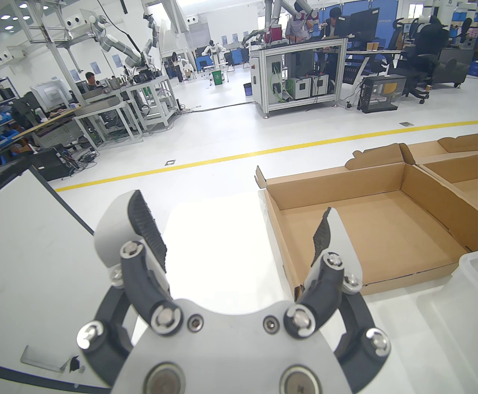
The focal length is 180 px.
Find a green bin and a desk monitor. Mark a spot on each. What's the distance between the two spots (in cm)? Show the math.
Green bin: pixel (216, 74), depth ≈ 552.2 cm
Desk monitor: pixel (53, 93), depth ≈ 281.2 cm
Offset in the image plane ≈ 334.3 cm
Depth offset = 552.2 − 281.2 = 271.0 cm
Total distance = √(offset in the image plane² + depth offset²) = √(334.3² + 271.0²) = 430.3 cm
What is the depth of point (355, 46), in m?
2.359
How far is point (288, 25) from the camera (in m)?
3.010
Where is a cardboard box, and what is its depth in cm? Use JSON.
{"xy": [410, 229], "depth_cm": 31.2}
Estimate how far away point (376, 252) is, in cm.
29.5
